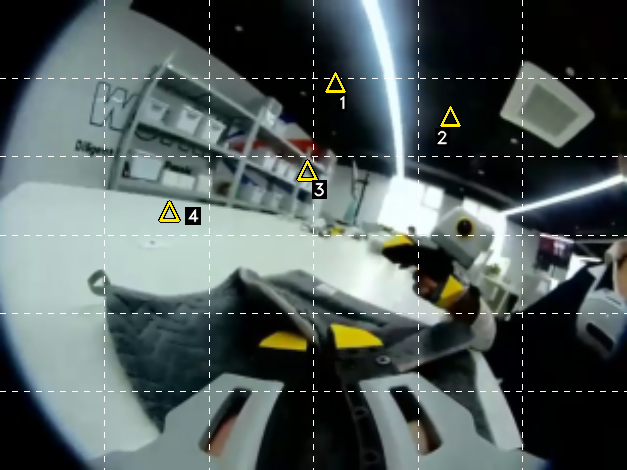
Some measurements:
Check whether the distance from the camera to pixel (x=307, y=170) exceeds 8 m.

no

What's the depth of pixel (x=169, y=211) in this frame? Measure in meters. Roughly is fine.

0.6

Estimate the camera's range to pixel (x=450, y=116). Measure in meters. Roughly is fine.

2.3

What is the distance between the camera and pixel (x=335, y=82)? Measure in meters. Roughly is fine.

2.4

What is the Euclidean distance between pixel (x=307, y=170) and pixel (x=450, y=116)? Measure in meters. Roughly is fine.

3.3

